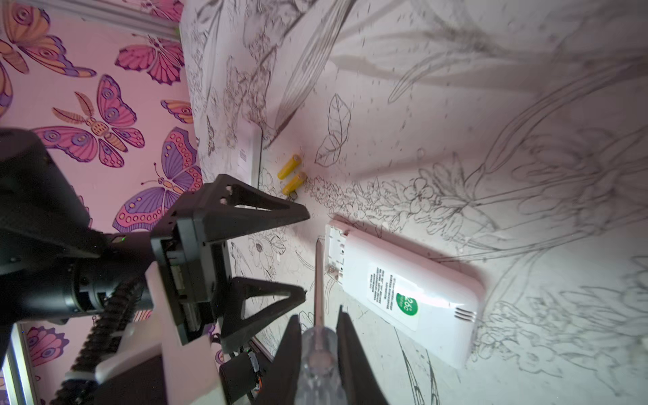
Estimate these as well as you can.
<question>Let me know the depth of the surface at 460,24.</question>
<answer>I'd estimate 12.5 centimeters.</answer>
<question>Compare the surface at 84,308 with the surface at 236,380: which one is closer to the camera?</question>
<answer>The surface at 84,308.</answer>
<question>Which object lies further away from the lens, the surface at 124,126 or the surface at 387,353?</question>
<answer>The surface at 124,126 is the farther one.</answer>
<question>Is the surface at 317,134 farther from the camera than the surface at 354,333? True or false?</question>
<answer>true</answer>
<question>The surface at 124,126 and the surface at 236,380: distance?</question>
<answer>They're about 61.8 centimeters apart.</answer>
